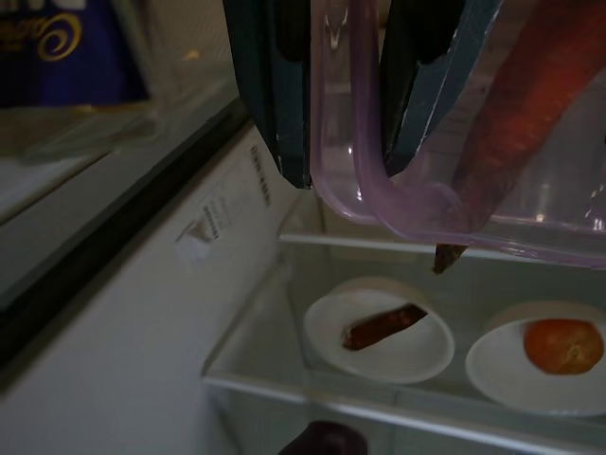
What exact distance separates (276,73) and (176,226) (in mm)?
196

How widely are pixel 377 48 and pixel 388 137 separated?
0.061 ft

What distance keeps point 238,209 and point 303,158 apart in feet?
0.768

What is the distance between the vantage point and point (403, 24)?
0.067 m

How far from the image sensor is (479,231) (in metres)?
0.105

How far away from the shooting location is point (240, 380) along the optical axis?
27.9 cm

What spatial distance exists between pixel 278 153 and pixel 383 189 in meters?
0.029

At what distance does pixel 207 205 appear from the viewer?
0.273 m

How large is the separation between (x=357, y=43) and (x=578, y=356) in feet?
1.135

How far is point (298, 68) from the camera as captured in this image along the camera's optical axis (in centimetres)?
6.5

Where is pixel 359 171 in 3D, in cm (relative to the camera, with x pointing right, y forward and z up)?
(1.4, 8.7, 1.6)

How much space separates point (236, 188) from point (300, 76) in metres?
0.245

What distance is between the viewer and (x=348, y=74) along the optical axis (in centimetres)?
7.7

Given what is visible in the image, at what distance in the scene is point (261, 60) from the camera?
0.217 feet

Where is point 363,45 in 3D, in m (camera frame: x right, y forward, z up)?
(0.013, 0.075, 0.040)

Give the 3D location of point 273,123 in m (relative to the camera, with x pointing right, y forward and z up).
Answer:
(-0.006, 0.077, 0.024)

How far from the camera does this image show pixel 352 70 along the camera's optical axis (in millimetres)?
77

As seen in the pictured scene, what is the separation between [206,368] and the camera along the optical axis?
0.288 meters
